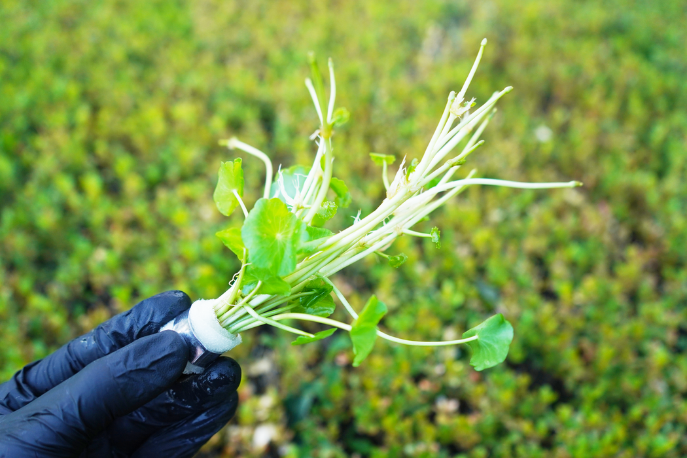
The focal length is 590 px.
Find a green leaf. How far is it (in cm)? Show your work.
Location: (273, 237)
Edge pixels: (266, 199), (279, 276)
Size in pixels = √((279 − 266)² + (276 − 199)²) = 78 px
Real size ≈ 2.9 cm
Depth = focal length × real size ÷ size in pixels = 590 × 2.9 ÷ 78 = 21.9 cm
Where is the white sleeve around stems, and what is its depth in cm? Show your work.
Location: (210, 328)
Edge pixels: (193, 303), (228, 350)
Size in pixels = √((228 − 193)² + (350 − 303)²) = 59 px
Real size ≈ 2.4 cm
Depth = focal length × real size ÷ size in pixels = 590 × 2.4 ÷ 59 = 24.0 cm
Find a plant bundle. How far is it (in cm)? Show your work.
Location: (321, 253)
Edge pixels: (195, 324), (511, 88)
Size in pixels = √((511 − 195)² + (324 − 88)²) = 394 px
Real size ≈ 16.0 cm
Depth = focal length × real size ÷ size in pixels = 590 × 16.0 ÷ 394 = 24.0 cm
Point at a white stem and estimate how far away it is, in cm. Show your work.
Location: (502, 183)
Edge pixels: (427, 192), (581, 184)
Size in pixels = √((581 − 427)² + (192 − 184)²) = 154 px
Real size ≈ 5.9 cm
Depth = focal length × real size ÷ size in pixels = 590 × 5.9 ÷ 154 = 22.6 cm
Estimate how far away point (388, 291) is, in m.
0.372
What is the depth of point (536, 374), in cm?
37.0
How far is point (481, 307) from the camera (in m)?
0.379
